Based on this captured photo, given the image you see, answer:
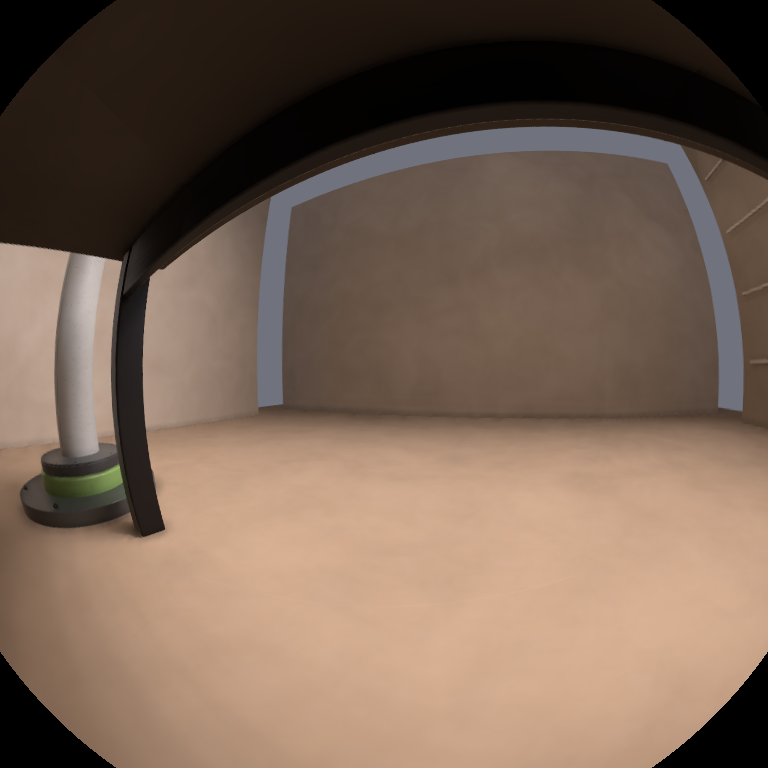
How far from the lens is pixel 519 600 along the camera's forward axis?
0.317 meters

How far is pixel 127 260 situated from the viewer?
0.392 metres

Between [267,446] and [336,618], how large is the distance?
119.6 cm

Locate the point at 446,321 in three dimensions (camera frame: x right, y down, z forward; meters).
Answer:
(0.544, -0.544, 2.376)

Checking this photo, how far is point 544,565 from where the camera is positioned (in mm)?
391

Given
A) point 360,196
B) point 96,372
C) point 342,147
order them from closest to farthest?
point 342,147, point 96,372, point 360,196

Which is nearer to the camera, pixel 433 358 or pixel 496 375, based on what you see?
pixel 496 375

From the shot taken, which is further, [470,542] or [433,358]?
[433,358]

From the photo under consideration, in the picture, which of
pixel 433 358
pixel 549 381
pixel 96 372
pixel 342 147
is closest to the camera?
pixel 342 147

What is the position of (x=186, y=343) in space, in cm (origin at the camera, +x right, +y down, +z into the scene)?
(-157.8, -32.4, 185.8)

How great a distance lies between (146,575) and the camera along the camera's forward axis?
0.300 m

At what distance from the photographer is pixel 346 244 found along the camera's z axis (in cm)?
277.0

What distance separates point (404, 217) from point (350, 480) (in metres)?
2.561

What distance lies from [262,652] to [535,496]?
2.516 ft

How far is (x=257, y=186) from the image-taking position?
0.676 feet

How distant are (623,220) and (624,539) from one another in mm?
2768

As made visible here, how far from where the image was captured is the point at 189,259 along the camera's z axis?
1.792 m

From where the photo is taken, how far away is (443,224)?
233.6 cm

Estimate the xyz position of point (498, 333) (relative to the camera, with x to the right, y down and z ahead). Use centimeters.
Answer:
(95.4, -42.1, 219.6)

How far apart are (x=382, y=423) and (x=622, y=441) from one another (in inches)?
64.75

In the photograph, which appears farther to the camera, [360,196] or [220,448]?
[360,196]

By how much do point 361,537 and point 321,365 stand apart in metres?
2.500

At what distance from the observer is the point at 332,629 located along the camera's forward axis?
288 mm
